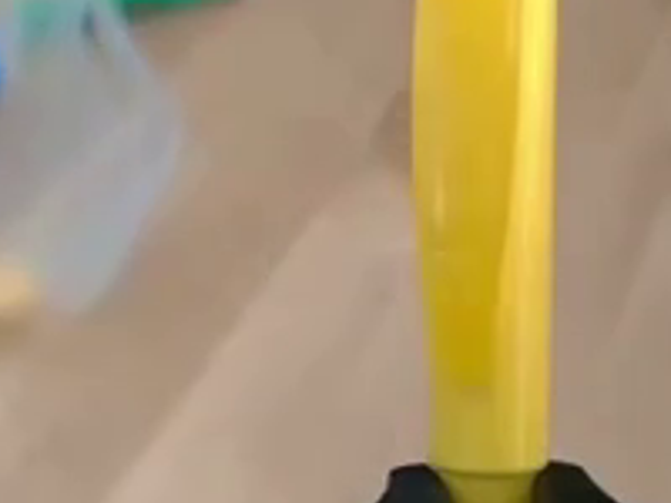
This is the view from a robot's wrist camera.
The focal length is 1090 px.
Estimate the distance from the camera to pixel (642, 75).
1. 360 mm
2. 610 mm
2. 610 mm
Estimate the distance from the camera to the yellow marker at (484, 434).
1. 161 mm
2. 100 mm
2. 100 mm
Estimate the distance from the camera to pixel (645, 259).
1. 112 mm
2. 242 mm
3. 524 mm
3. 524 mm
